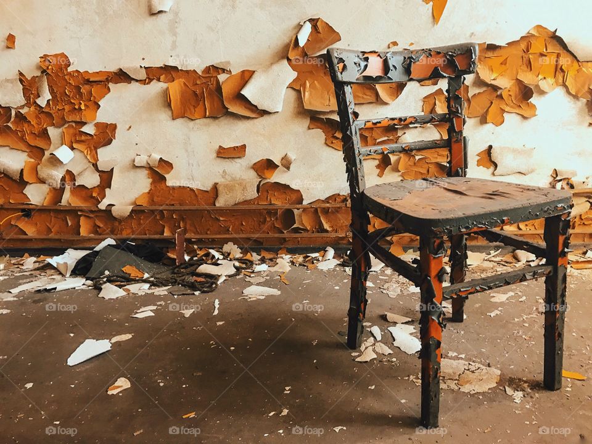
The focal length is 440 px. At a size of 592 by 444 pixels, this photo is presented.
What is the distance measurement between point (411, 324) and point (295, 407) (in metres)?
0.72

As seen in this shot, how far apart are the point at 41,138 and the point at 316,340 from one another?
1990 millimetres

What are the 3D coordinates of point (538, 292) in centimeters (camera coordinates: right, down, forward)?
(116, 34, 209)

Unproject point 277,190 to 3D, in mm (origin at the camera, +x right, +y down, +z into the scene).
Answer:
(-107, -187, 2586)

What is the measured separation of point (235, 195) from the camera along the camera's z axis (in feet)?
8.44

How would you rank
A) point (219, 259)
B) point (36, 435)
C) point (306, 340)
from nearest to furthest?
point (36, 435)
point (306, 340)
point (219, 259)

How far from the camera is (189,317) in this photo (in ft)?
6.34

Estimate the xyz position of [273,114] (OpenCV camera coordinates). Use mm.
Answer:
(-127, -605, 2467)

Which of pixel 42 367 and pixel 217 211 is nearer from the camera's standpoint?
pixel 42 367

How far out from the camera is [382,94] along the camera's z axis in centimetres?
243

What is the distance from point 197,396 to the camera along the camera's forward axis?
4.57 feet

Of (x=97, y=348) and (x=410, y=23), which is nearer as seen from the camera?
(x=97, y=348)

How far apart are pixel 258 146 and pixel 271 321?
1068 millimetres

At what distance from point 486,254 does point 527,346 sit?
1.04 meters

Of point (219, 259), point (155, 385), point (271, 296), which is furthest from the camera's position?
point (219, 259)

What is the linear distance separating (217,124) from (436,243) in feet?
5.55

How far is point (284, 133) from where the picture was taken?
2494 mm

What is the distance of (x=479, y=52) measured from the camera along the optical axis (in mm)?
2373

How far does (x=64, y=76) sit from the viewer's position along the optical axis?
245 cm

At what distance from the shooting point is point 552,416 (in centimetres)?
125

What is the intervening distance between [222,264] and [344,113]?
1363 mm

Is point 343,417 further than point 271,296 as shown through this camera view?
No

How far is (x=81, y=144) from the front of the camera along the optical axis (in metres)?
2.53
